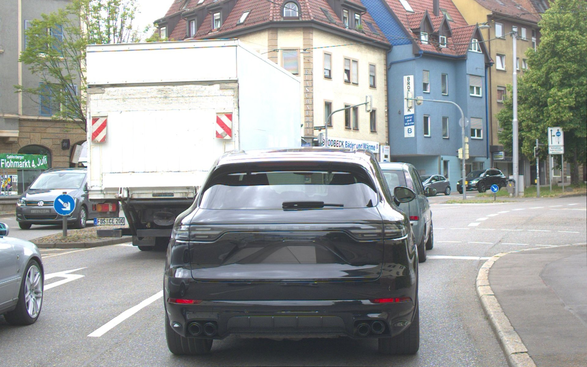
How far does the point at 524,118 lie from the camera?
6226cm

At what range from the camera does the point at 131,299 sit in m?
11.9

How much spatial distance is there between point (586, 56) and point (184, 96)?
49.9 metres

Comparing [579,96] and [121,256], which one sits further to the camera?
[579,96]

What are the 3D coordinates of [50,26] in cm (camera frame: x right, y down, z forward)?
(-1167, -740, 5079)

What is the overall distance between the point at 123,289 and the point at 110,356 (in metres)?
4.77

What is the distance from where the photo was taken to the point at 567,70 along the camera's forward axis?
206ft

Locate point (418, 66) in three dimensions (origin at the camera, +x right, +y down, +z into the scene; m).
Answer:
(9.29, -8.27, 76.83)

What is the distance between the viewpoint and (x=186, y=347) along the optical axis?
747 centimetres

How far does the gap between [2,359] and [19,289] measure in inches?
38.6

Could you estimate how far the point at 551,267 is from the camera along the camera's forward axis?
14.2 metres

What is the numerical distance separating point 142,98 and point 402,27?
205 feet

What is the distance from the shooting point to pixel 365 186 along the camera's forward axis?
7.52 meters

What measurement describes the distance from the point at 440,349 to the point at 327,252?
202 cm

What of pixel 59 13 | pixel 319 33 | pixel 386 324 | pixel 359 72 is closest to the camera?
pixel 386 324

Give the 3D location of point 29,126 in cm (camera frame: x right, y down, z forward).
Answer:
(-1361, -274, 5449)

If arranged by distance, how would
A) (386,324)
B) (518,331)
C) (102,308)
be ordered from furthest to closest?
1. (102,308)
2. (518,331)
3. (386,324)

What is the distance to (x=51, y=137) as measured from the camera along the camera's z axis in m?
55.3

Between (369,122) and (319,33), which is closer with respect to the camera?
(319,33)

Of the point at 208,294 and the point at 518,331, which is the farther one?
the point at 518,331

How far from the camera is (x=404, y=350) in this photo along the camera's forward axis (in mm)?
7814

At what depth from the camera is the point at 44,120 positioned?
181ft

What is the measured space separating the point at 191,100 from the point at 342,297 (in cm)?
963
